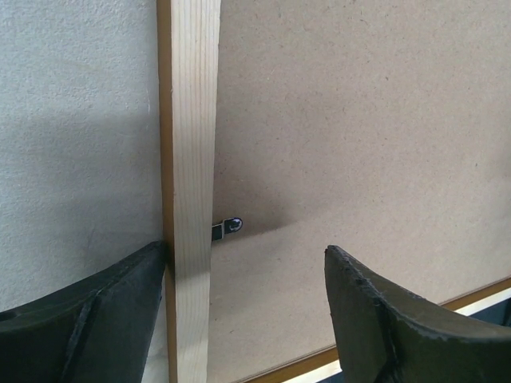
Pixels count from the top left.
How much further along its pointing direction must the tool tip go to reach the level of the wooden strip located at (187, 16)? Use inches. The wooden strip located at (187, 16) lies ahead of the gripper tips, along the gripper axis, by 1.2 inches.
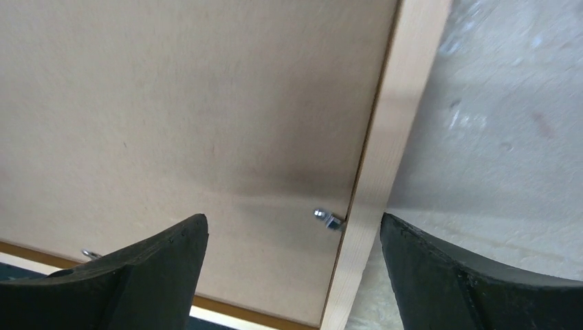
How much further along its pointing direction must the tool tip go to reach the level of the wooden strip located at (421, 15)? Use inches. The wooden strip located at (421, 15) lies ahead of the gripper tips, along the gripper axis, by 1.1 inches.
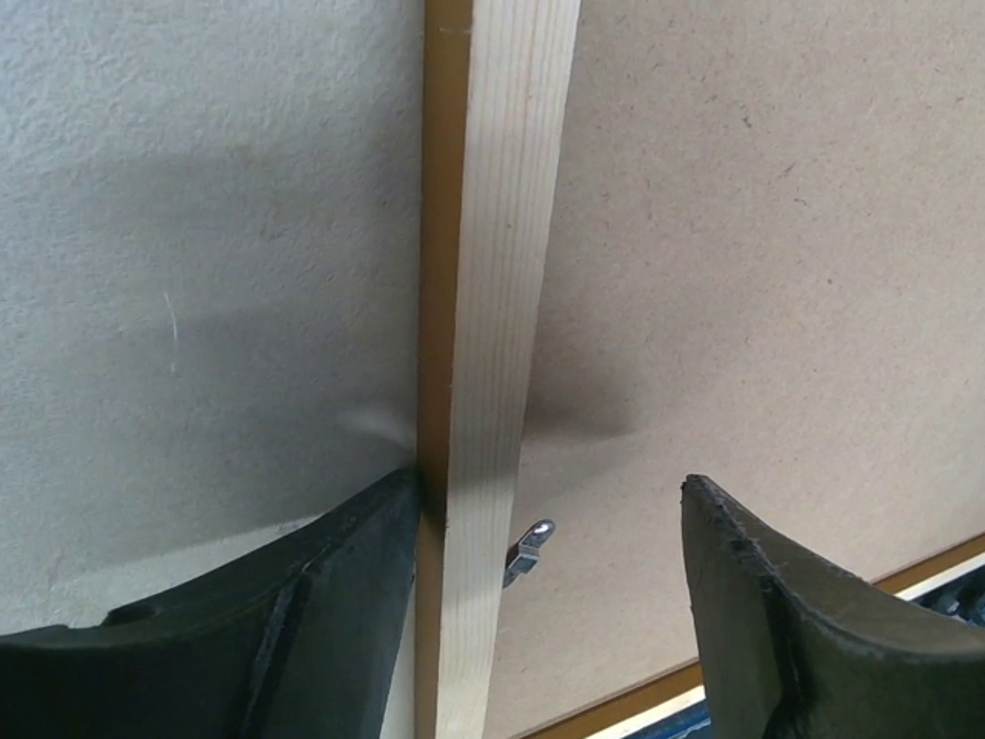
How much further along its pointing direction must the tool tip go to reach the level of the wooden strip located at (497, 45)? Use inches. The wooden strip located at (497, 45) lies ahead of the gripper tips, along the gripper axis, by 0.5 inches.
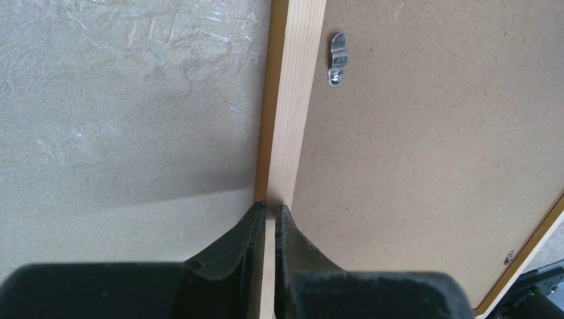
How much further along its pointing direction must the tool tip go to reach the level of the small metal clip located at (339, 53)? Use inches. The small metal clip located at (339, 53) lies ahead of the gripper tips, along the gripper axis, by 1.6 inches.
